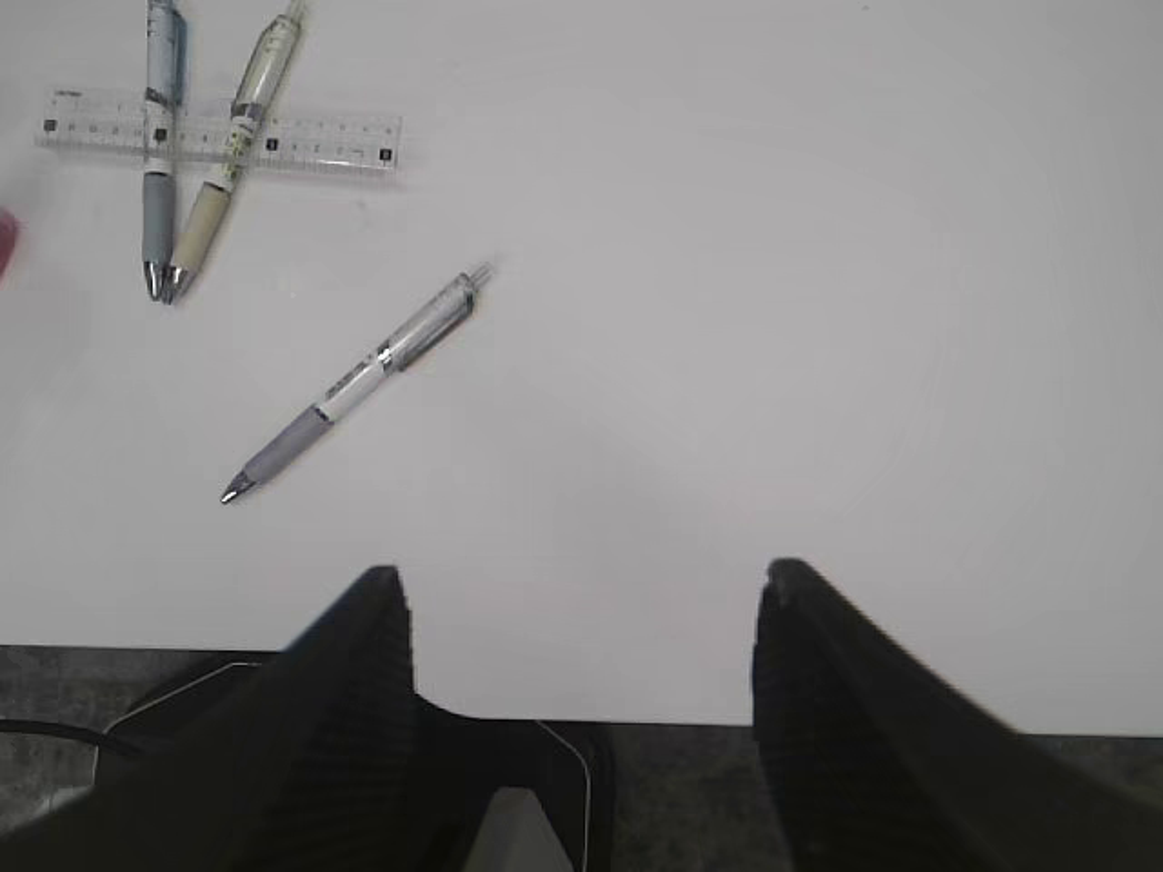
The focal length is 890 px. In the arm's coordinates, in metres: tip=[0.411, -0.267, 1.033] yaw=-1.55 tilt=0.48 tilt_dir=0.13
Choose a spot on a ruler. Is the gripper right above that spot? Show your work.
Ruler: at (329, 137)
Spot straight below the gripper: (598, 489)
Error right in the picture ≈ -0.117 m
Error up in the picture ≈ 0.153 m
Picture right, in the arm's axes = (cos(yaw), sin(yaw)) = (cos(-1.55), sin(-1.55)) = (0.021, -1.000)
Picture up, in the arm's axes = (-sin(yaw), cos(yaw)) = (1.000, 0.021)
Move = error right × picture right + error up × picture up = -0.117 × (0.021, -1.000) + 0.153 × (1.000, 0.021) = (0.151, 0.120) m
New position = tip + move = (0.411, -0.267) + (0.151, 0.120) = (0.562, -0.147) m
Length of the move = √(0.151² + 0.120²) = 0.193 m
Lined up (within 0.02 m)? 0.193 ≥ 0.02, so no
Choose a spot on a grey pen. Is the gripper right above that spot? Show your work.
Grey pen: at (357, 386)
Spot straight below the gripper: (598, 489)
Error right in the picture ≈ -0.101 m
Error up in the picture ≈ 0.044 m
Picture right, in the arm's axes = (cos(yaw), sin(yaw)) = (cos(-1.55), sin(-1.55)) = (0.021, -1.000)
Picture up, in the arm's axes = (-sin(yaw), cos(yaw)) = (1.000, 0.021)
Move = error right × picture right + error up × picture up = -0.101 × (0.021, -1.000) + 0.044 × (1.000, 0.021) = (0.042, 0.102) m
New position = tip + move = (0.411, -0.267) + (0.042, 0.102) = (0.453, -0.165) m
Length of the move = √(0.042² + 0.102²) = 0.110 m
Lined up (within 0.02 m)? 0.110 ≥ 0.02, so no
